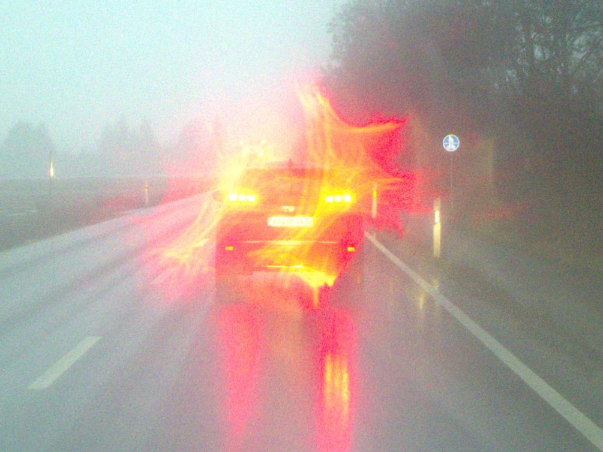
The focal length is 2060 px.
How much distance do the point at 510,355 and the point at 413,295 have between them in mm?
6158

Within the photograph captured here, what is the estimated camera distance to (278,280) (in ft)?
75.5

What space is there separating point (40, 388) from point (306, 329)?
950 centimetres

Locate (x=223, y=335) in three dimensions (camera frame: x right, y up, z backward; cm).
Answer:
(-87, -122, -2300)

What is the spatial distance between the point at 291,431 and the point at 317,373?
2.30 feet

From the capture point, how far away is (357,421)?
75.9 ft

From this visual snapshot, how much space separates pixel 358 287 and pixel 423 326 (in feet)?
2.79

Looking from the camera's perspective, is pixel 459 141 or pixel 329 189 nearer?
pixel 329 189

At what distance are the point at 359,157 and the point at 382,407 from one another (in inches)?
110

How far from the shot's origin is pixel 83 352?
16.3 metres

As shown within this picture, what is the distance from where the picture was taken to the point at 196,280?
2293 centimetres

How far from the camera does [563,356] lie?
17.6 meters

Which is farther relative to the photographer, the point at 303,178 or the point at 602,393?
the point at 303,178

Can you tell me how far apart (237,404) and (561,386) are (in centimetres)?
933

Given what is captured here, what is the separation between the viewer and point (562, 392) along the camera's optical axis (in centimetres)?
1409

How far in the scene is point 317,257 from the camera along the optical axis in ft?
75.5

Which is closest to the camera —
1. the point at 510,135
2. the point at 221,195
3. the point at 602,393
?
the point at 602,393

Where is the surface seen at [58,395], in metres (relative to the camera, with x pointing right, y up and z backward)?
(-1.66, -1.15, -14.08)

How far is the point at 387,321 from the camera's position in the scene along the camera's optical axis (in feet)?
75.6

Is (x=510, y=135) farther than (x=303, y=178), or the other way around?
(x=510, y=135)

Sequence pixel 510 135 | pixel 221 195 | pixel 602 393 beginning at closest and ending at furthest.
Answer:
1. pixel 602 393
2. pixel 221 195
3. pixel 510 135

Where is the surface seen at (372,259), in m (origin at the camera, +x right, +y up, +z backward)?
(0.80, -0.38, -23.08)

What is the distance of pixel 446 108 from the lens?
76893mm
